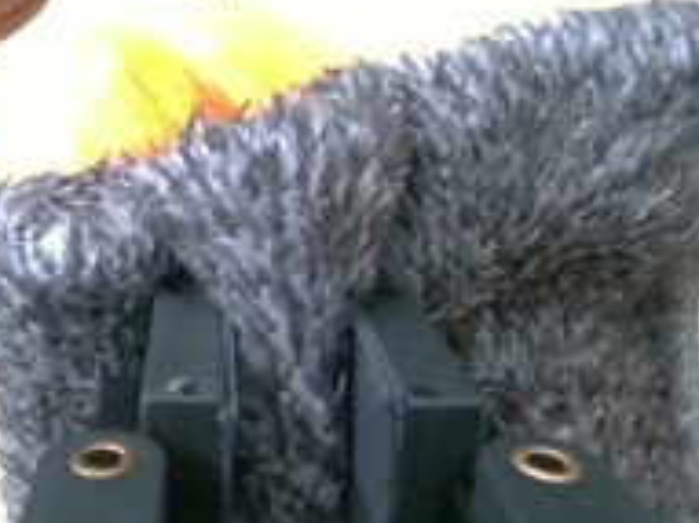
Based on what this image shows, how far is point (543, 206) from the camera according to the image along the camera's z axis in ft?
0.318

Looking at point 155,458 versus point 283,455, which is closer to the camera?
point 155,458

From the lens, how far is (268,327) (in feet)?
0.277

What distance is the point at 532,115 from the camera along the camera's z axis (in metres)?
0.094

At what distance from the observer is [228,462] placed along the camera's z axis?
0.076 m

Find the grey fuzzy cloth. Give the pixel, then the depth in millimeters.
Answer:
(444, 202), 94 millimeters

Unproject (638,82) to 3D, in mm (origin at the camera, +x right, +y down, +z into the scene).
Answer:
(31, -20, 95)

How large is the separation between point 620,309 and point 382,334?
40mm

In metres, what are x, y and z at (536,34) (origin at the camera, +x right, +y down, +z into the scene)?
(0.020, -0.026, 0.096)

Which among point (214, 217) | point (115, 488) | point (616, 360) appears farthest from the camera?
point (616, 360)

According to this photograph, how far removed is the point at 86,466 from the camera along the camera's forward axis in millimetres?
65

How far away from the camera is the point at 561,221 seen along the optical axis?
0.322 feet

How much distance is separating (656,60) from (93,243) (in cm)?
6.5

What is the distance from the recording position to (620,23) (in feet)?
0.314

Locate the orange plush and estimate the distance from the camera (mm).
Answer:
(155, 71), 139 mm

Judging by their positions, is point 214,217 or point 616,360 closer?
point 214,217

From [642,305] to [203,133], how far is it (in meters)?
0.062

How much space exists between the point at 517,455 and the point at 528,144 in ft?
0.122

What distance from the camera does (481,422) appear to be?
0.246 ft
